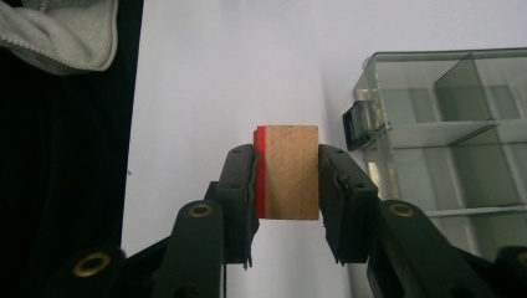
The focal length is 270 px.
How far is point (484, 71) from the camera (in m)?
0.189
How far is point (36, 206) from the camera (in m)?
0.213
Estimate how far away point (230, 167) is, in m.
0.080
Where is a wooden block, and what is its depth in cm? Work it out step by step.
Pixel: (286, 144)
Opposite edges: (285, 125), (287, 218)
Size in the image = sqrt((287 - 285)^2 + (218 - 125)^2) = 93 px
True size ≈ 3.0 cm
Depth = focal length * true size / size in the image = 270 * 3.0 / 93 = 8.7 cm
